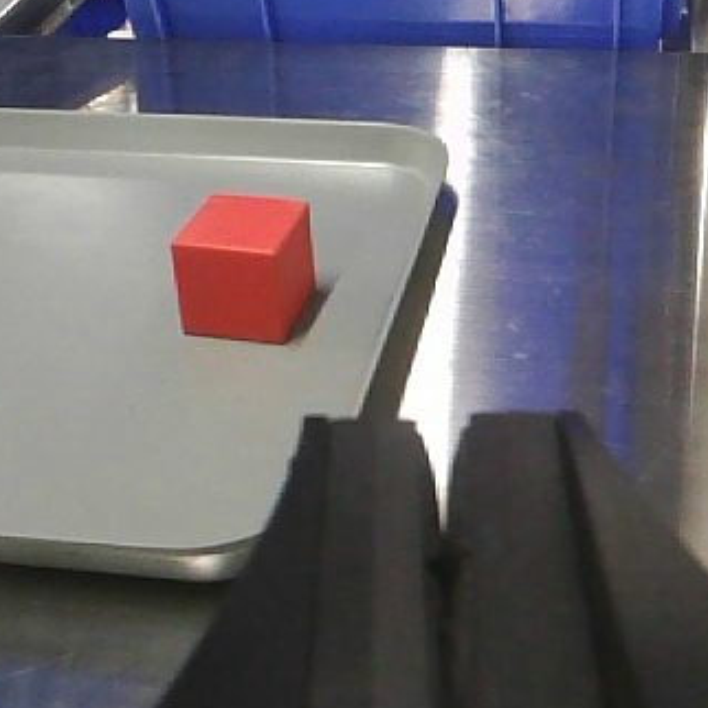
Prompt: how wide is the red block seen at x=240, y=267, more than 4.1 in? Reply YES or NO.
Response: NO.

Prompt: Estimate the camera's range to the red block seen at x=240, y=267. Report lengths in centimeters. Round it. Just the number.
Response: 34

